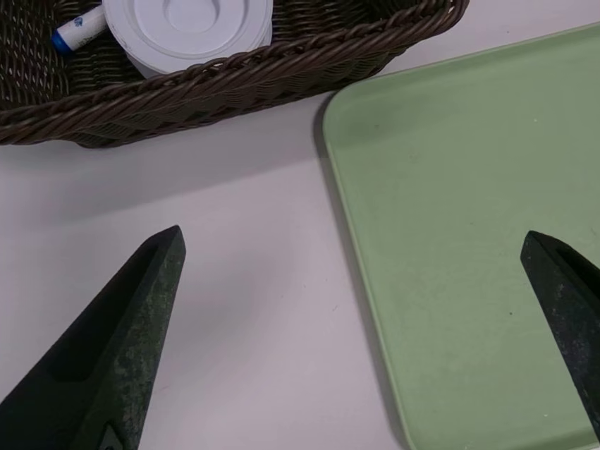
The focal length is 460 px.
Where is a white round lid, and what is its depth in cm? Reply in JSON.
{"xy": [174, 34], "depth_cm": 29.1}
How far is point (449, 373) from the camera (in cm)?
29.0
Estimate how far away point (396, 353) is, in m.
0.295
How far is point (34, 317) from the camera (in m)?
0.313
